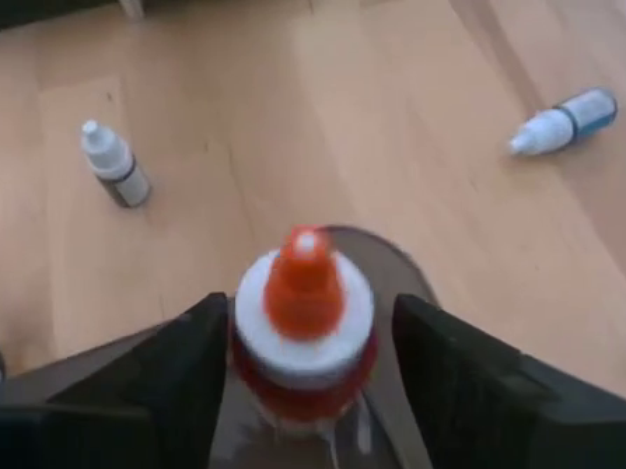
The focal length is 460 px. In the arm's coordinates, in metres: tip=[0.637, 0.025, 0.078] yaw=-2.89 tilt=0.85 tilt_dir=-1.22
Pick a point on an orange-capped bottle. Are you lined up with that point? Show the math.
Orange-capped bottle: at (304, 329)
Spot straight below the gripper: (312, 328)
Gap right in the image ≈ -0.002 m
Gap up in the image ≈ -0.008 m
Image right, in the arm's axes = (cos(yaw), sin(yaw)) = (cos(-2.89), sin(-2.89)) = (-0.969, -0.249)
Image up, in the arm's axes = (-sin(yaw), cos(yaw)) = (0.249, -0.969)
Move = gap right × image right + gap up × image up = -0.002 × (-0.969, -0.249) + (-0.008) × (0.249, -0.969) = (0.000, 0.008) m
New position = tip + move = (0.637, 0.025) + (0.000, 0.008) = (0.637, 0.033) m
Length of the move = √(0.000² + 0.008²) = 0.008 m
Lined up (within 0.02 m)? 0.008 < 0.02, so yes
